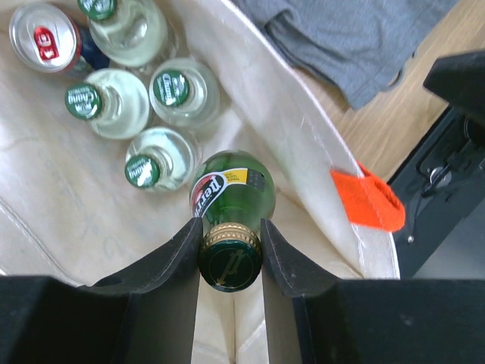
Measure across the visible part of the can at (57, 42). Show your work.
Real span ≈ 5.0 cm
Opposite edges: (39, 71), (73, 20)
Span in the image = √((73 - 39)² + (71 - 20)²) = 61 px
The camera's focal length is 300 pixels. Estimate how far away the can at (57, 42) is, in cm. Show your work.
Distance = focal length · real span / span in the image = 300 · 5.0 / 61 = 24.6 cm
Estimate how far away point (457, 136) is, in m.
0.400
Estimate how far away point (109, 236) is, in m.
0.237
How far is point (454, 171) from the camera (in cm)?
40.9
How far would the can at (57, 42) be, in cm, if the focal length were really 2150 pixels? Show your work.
Distance = focal length · real span / span in the image = 2150 · 5.0 / 61 = 176.2 cm
